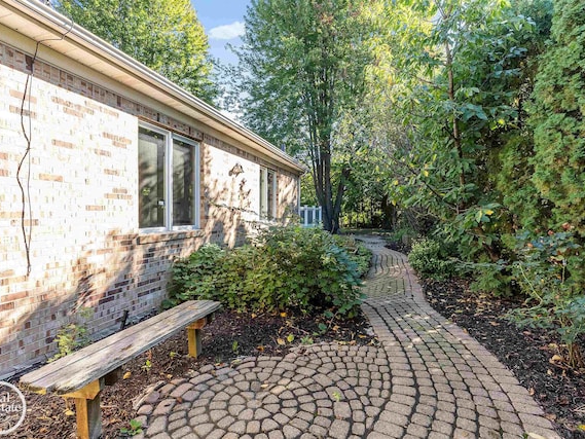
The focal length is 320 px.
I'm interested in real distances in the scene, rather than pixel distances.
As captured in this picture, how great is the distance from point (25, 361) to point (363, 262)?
20.8ft

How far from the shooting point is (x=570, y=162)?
3425mm

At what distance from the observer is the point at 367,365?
3.02 m

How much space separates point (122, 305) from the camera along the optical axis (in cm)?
409

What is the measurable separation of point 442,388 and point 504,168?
132 inches

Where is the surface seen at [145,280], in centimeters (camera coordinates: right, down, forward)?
(-201, 83, 447)

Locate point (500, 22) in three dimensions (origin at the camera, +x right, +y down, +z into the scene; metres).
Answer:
(2.60, -2.46, 4.02)

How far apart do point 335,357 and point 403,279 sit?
403 centimetres

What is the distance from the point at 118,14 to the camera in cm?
1510

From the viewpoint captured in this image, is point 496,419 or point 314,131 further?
point 314,131

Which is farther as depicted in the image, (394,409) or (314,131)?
(314,131)

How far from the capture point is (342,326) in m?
4.08

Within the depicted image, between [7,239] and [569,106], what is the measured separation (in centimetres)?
568

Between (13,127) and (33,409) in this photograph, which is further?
(13,127)

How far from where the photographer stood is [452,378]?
2735 millimetres

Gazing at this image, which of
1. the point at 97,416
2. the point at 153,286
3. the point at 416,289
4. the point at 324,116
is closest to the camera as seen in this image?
the point at 97,416

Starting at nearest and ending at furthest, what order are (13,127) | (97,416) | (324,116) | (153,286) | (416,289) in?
(97,416), (13,127), (153,286), (416,289), (324,116)

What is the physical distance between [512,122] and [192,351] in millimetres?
5305

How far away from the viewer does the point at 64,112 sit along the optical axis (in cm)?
340

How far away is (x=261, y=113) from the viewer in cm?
1534

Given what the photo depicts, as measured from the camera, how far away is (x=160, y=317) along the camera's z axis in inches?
121

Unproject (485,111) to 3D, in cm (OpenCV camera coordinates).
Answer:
(280, -156, 466)

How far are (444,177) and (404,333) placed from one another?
2874 mm
